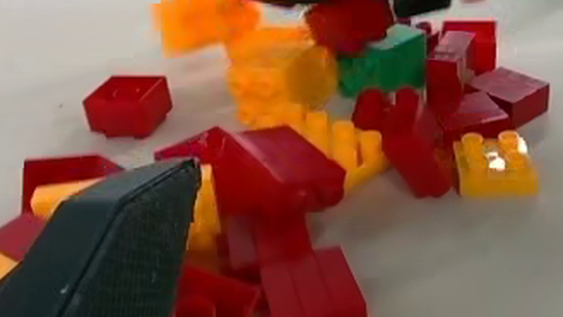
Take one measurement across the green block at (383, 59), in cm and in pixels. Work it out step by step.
Real size ≈ 4.5 cm
Edge pixels: (338, 66), (424, 53)
Size in pixels = √((424 − 338)² + (66 − 53)²) = 87 px
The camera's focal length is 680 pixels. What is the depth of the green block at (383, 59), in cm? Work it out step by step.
Depth = focal length × real size ÷ size in pixels = 680 × 4.5 ÷ 87 = 35.2 cm
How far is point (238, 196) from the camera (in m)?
0.258
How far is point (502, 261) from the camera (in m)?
0.254
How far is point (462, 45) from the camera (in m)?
0.348
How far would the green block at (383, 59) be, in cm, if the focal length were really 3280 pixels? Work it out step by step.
Depth = focal length × real size ÷ size in pixels = 3280 × 4.5 ÷ 87 = 169.7 cm
